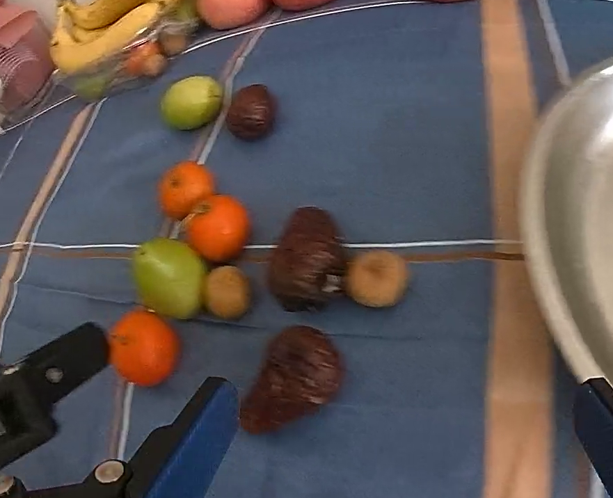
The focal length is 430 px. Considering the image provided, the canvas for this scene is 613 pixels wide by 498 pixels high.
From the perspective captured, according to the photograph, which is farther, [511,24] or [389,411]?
[511,24]

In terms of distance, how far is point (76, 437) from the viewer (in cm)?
22.1

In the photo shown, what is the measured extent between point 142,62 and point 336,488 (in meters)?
0.389

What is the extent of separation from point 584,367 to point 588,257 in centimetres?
6.0

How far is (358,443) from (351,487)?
1.9 centimetres

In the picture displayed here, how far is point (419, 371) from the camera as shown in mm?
163

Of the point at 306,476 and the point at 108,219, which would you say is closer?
the point at 306,476

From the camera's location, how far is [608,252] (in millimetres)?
149

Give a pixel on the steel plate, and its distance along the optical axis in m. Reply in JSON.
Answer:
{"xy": [552, 231], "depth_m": 0.144}

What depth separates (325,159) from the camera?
9.30 inches

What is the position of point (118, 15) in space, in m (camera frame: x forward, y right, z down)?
(0.377, -0.215, -0.243)

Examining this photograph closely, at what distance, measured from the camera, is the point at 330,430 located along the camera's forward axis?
16.6cm

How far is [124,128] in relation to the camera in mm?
356

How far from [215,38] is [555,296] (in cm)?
37.2

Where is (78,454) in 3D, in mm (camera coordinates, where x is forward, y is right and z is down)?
(215, -148, 120)

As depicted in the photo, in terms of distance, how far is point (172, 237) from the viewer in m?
0.259

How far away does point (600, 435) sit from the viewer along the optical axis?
7.4 cm

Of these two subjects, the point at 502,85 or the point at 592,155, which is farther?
the point at 502,85

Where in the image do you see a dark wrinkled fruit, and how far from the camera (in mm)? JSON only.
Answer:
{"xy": [294, 377], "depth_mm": 158}
